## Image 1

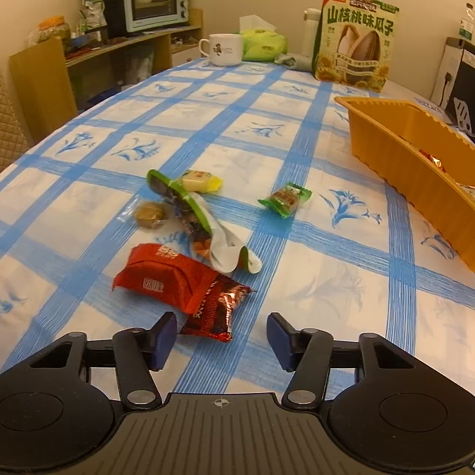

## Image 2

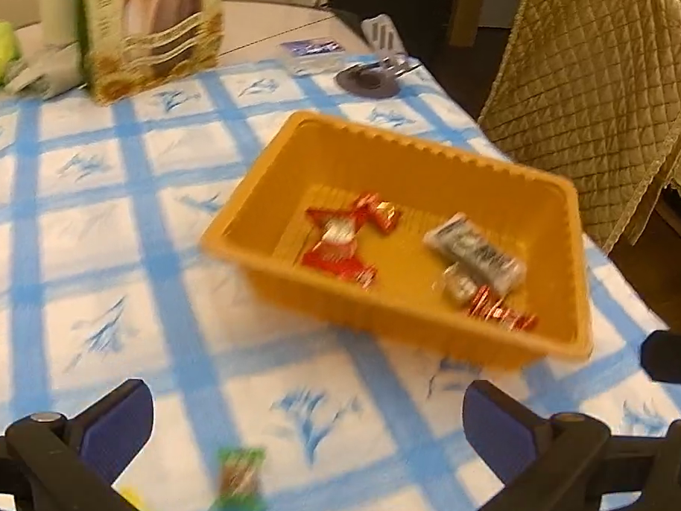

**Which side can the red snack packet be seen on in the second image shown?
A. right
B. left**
A. right

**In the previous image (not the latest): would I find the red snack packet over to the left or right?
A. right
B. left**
B. left

